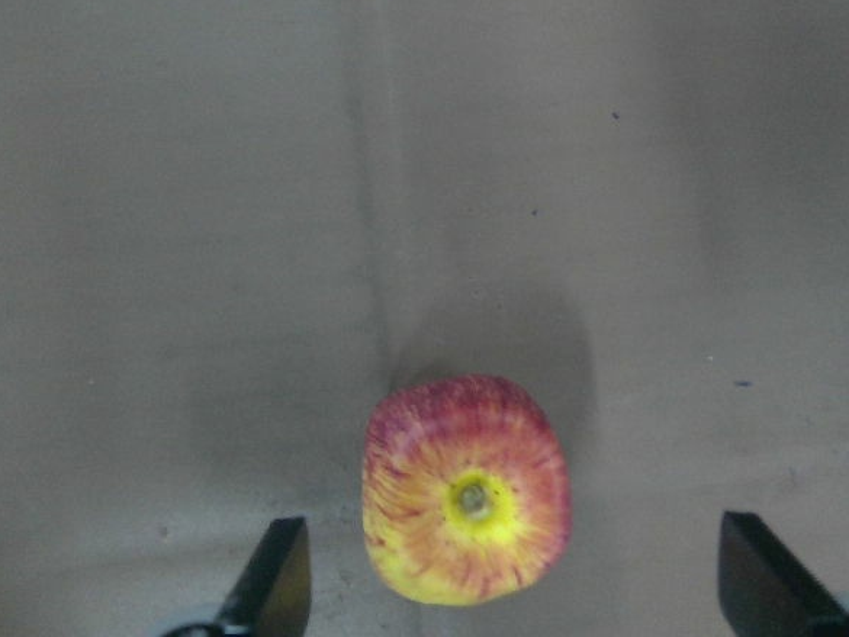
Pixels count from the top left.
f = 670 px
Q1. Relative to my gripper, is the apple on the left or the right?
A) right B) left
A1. B

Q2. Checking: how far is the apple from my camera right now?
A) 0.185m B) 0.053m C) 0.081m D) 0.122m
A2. A

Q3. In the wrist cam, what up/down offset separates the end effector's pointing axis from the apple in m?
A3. 0.007m up.

